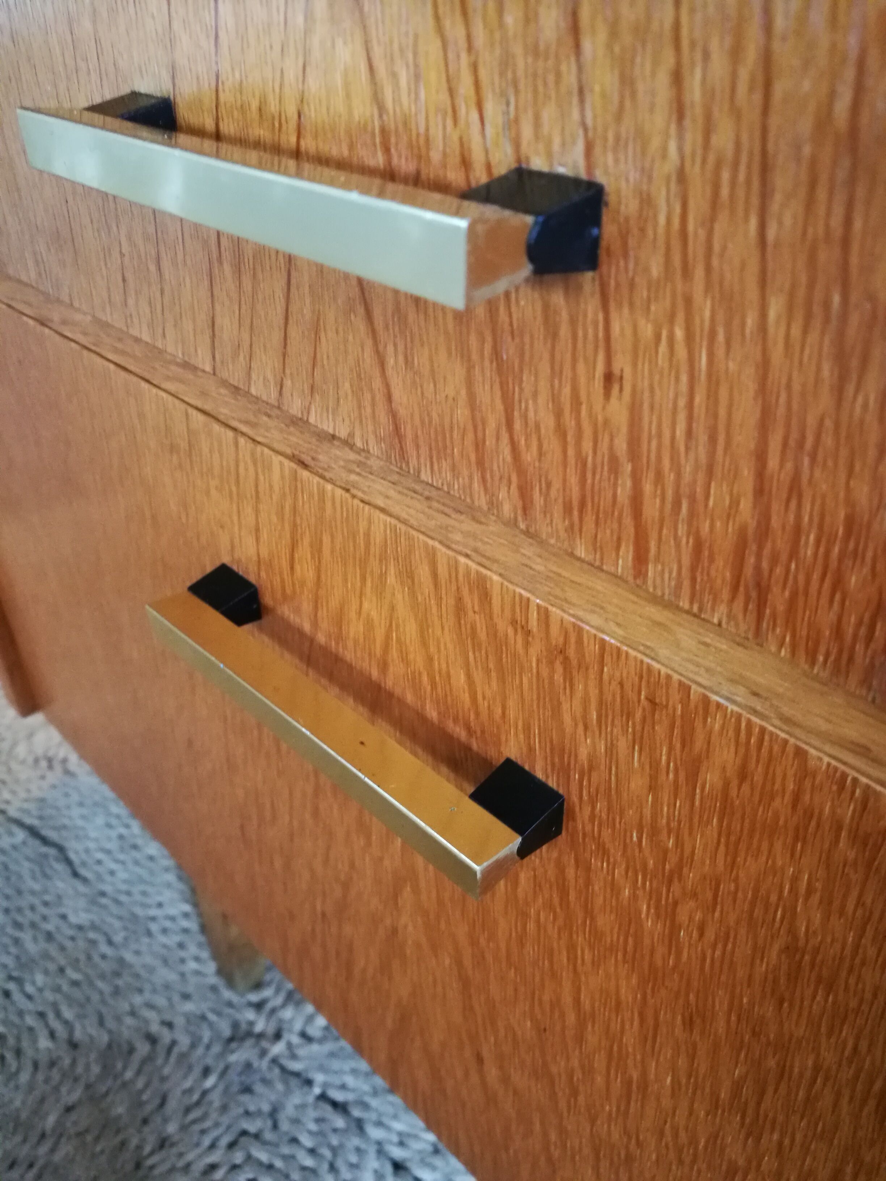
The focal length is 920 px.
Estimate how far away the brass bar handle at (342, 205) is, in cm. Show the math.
Opposite edges: (25, 146), (597, 257)
True span ≈ 9.1 cm
Span in pixels = sqrt((597 - 25)^2 + (257 - 146)^2) = 583 px
Distance = focal length * true span / span in pixels = 920 * 9.1 / 583 = 14.4 cm
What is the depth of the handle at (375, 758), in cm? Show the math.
Opposite edges: (194, 583), (528, 855)
True span ≈ 9.6 cm
Span in pixels = sqrt((528 - 194)^2 + (855 - 583)^2) = 431 px
Distance = focal length * true span / span in pixels = 920 * 9.6 / 431 = 20.5 cm
